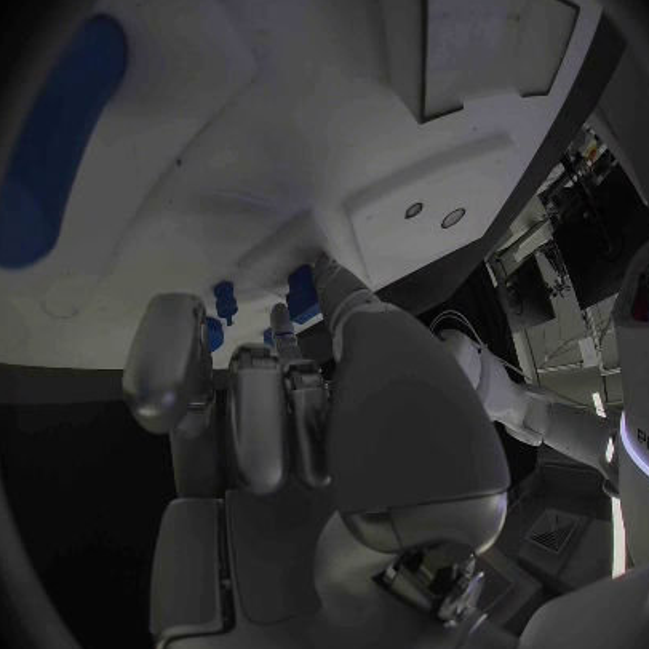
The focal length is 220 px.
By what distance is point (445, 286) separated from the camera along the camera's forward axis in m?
0.42

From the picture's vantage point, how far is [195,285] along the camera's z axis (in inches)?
4.72

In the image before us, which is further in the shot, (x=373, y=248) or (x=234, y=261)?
(x=373, y=248)

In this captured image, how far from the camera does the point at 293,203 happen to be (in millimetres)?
100

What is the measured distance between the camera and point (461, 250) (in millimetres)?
254

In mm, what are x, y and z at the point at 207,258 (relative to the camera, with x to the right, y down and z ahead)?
(-64, -29, 106)

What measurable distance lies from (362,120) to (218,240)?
0.08 metres

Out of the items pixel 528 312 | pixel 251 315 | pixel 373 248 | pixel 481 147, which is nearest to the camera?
pixel 481 147

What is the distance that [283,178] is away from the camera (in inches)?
3.34

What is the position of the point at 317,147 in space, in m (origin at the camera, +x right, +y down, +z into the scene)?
(-0.003, -0.058, 0.077)

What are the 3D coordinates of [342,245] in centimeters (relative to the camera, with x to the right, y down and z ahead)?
(1.3, -4.5, 14.8)

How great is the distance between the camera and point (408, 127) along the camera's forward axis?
7.7cm

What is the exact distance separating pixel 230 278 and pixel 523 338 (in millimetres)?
4359

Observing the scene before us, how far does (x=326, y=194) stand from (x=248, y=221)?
0.132ft

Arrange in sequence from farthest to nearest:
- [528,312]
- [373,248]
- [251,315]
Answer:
[528,312] → [251,315] → [373,248]

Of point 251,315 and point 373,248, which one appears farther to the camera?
point 251,315

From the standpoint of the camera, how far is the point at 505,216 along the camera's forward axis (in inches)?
7.86

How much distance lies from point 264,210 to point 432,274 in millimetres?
291

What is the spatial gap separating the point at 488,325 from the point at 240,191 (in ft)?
5.33

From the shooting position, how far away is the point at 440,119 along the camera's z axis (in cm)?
7.5

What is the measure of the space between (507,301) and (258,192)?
5.592ft

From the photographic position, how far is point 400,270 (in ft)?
0.74

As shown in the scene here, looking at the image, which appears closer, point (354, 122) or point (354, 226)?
point (354, 122)
